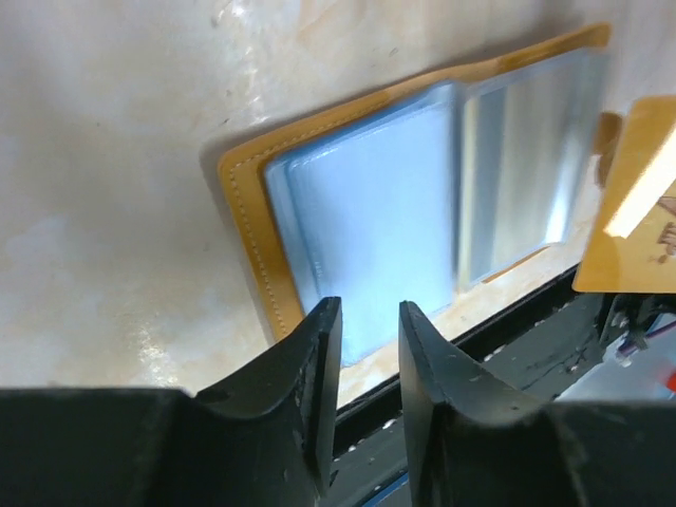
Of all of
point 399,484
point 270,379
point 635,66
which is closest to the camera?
point 270,379

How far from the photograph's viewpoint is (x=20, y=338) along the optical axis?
0.392 ft

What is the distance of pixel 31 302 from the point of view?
0.117m

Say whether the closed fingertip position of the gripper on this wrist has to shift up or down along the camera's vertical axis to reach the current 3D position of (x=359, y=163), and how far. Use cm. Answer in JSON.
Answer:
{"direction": "up", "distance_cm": 4.7}

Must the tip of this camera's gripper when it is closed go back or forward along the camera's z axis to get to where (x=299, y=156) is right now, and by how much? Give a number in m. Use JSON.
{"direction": "back", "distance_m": 0.021}

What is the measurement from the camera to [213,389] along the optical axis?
81 mm

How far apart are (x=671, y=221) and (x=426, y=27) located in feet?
0.324

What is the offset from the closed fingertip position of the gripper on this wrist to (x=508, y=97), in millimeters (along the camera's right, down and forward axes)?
(50, -73, 5)

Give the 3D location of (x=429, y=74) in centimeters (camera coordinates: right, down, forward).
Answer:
(3.0, -5.8, 14.6)

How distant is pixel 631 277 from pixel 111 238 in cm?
17.0

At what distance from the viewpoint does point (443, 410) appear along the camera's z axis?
0.063m

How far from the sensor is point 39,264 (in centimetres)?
11.3

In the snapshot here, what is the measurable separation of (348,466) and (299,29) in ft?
0.699

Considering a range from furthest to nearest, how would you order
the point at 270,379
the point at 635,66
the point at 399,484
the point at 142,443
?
the point at 399,484, the point at 635,66, the point at 270,379, the point at 142,443

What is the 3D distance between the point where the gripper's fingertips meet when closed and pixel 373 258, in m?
0.021

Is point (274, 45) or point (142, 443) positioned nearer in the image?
point (142, 443)

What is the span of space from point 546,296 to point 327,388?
0.736 feet

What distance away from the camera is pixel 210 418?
42 mm

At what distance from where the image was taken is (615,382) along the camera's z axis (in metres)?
0.473

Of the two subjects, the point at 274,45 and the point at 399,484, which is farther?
the point at 399,484

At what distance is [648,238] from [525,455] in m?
0.139

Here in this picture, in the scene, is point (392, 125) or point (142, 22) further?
point (392, 125)

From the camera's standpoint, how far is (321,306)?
135 millimetres

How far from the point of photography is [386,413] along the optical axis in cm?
24.5

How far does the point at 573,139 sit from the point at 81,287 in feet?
0.603

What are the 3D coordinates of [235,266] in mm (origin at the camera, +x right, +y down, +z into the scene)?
(-32, 4, 143)

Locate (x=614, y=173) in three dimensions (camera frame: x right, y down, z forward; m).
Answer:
(0.083, -0.024, 0.131)
